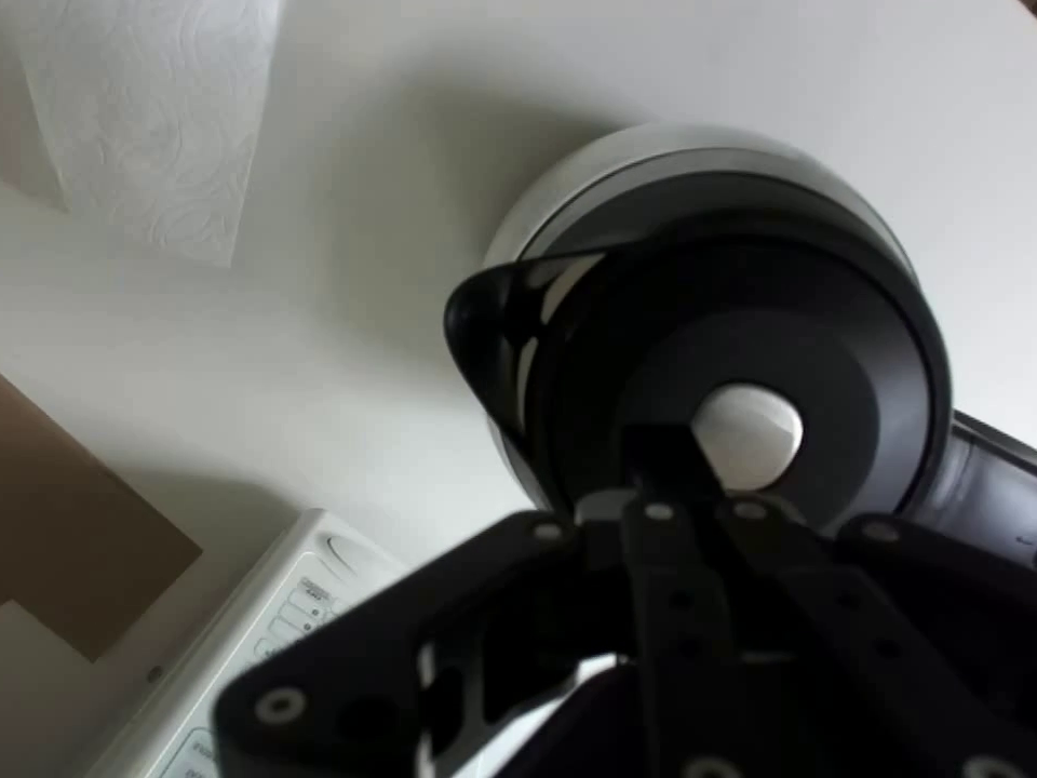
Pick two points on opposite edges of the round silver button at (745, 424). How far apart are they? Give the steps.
Real span: about 2.6 cm
Endpoints: (724, 387), (777, 479)
Apparent span = sqrt((777 - 724)^2 + (479 - 387)^2) = 106 px
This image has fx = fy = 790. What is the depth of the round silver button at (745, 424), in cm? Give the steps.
Depth = focal length * real span / apparent span = 790 * 2.6 / 106 = 19.4 cm
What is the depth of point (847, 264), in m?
0.185
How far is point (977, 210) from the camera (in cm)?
38.3
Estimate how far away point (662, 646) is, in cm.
8.9
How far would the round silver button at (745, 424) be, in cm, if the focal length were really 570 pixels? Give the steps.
Depth = focal length * real span / apparent span = 570 * 2.6 / 106 = 14.0 cm
